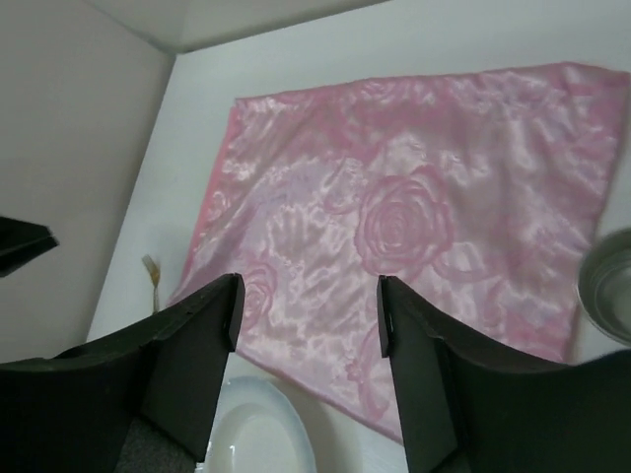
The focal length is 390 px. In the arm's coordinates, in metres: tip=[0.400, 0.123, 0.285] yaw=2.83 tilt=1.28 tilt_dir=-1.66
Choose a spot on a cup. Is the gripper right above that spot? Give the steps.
Cup: pixel (611, 297)
Going straight down, the gripper lands at: (486, 332)
Gap right in the picture ≈ 0.098 m
Gap up in the picture ≈ 0.022 m
Picture right, in the arm's axes = (cos(yaw), sin(yaw)) = (cos(2.83), sin(2.83)) = (-0.952, 0.307)
Picture up, in the arm's axes = (-sin(yaw), cos(yaw)) = (-0.307, -0.952)
Move = gap right × picture right + gap up × picture up = 0.098 × (-0.952, 0.307) + 0.022 × (-0.307, -0.952) = (-0.100, 0.009) m
Target = tip + move = (0.400, 0.123) + (-0.100, 0.009) = (0.300, 0.132) m
Length of the move = √((-0.100)² + 0.009²) = 0.100 m
Lined up (within 0.02 m)? 0.100 ≥ 0.02, so no
